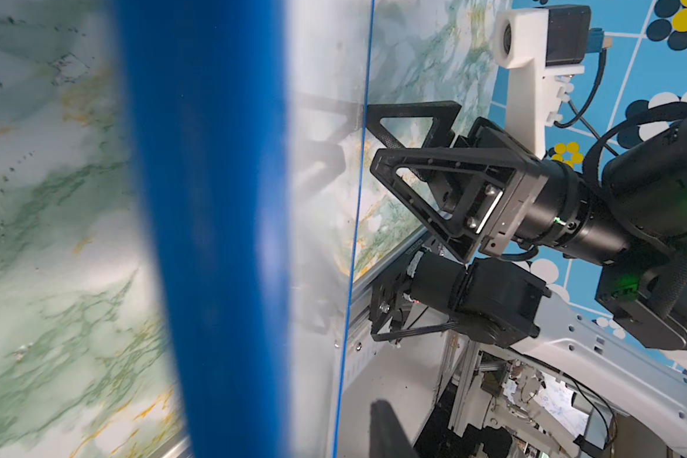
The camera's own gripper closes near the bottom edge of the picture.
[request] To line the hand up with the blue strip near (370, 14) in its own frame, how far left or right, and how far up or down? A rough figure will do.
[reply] right 3 cm and up 7 cm
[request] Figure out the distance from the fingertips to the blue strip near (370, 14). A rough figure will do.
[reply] 27 cm
